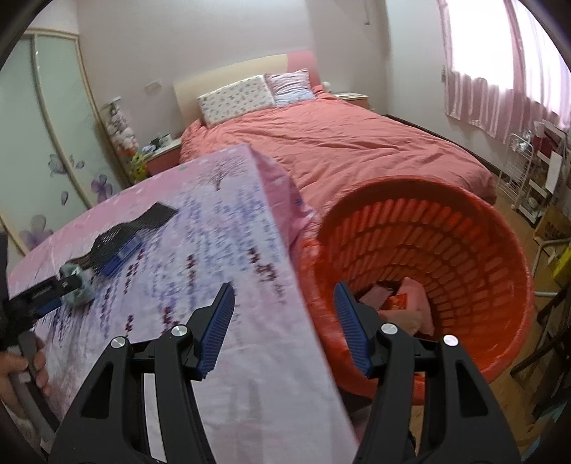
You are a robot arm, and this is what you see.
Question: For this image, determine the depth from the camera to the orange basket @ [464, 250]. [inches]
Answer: 9.9

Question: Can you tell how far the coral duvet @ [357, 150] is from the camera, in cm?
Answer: 92.6

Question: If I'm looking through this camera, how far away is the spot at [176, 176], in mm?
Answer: 401

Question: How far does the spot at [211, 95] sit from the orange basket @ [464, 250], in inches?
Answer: 85.3

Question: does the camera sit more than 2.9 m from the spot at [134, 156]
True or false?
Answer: False

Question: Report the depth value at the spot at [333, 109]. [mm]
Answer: 1522

